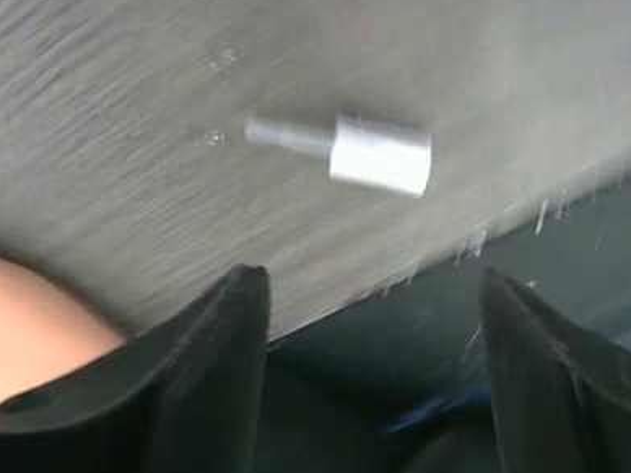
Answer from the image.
Can you estimate how far the thin brush stem near (x=291, y=137) is from point (x=459, y=345)? I need it in cm. No need to be exact. Number only.
11
Between point (x=163, y=285) and point (x=465, y=49), how far is it? I need it in cm. No need to be exact. Number only.
14
Q: distance between point (x=314, y=322) and point (x=571, y=249)? I need it in cm. No need to be exact. Number only.
10
I'm trying to figure out if the thin brush stem near (x=291, y=137) or point (x=436, y=384) is closer to the camera. Which?
thin brush stem near (x=291, y=137)
